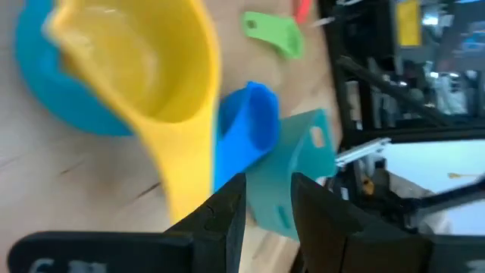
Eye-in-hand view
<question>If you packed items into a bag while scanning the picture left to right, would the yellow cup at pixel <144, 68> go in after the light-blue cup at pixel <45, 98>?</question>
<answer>Yes</answer>
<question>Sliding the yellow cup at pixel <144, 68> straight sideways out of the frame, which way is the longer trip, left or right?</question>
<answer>Right</answer>
